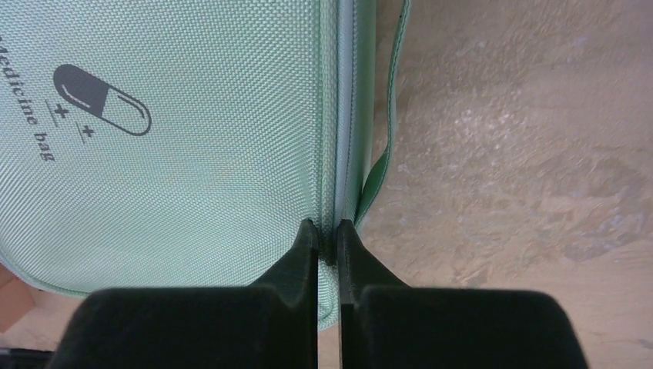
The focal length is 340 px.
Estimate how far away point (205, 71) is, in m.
0.124
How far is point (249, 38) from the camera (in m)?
0.116
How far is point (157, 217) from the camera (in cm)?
16.3
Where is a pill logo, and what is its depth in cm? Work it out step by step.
Location: (98, 98)
Edge pixels: (54, 74), (150, 126)
Size in pixels = √((150 - 54)² + (126 - 74)²) = 109 px
True size ≈ 4.2 cm
Depth = focal length × true size / size in pixels = 340 × 4.2 / 109 = 13.1 cm
